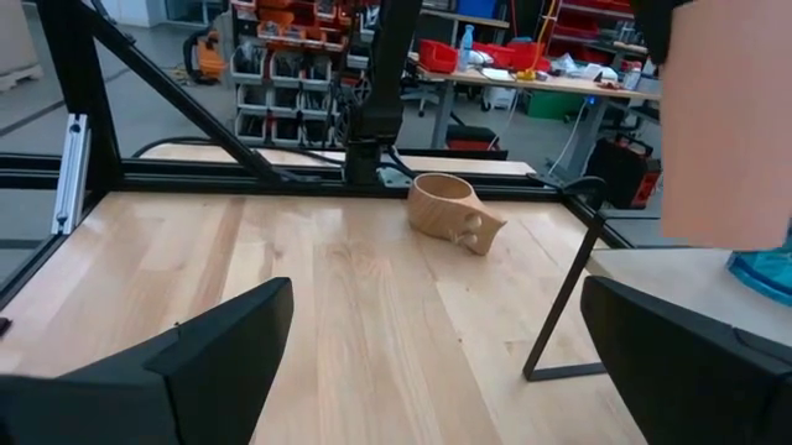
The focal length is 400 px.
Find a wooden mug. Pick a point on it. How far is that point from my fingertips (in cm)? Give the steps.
Where the fingertips would meet: at (436, 292), depth ≈ 10.9 cm
Wooden mug: at (449, 215), depth ≈ 53.3 cm
Forward = object depth - fingertip depth = 53.3 - 10.9 = 42.4 cm
Right of the fingertips ≈ 5.9 cm
Down from the fingertips ≈ -3.0 cm
Straight-line distance = √(forward² + right² + down²) = √(42.4² + 5.9² + (-3.0)²) = 42.9 cm
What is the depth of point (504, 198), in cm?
69.4
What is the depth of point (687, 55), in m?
0.212
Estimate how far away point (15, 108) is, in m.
2.962
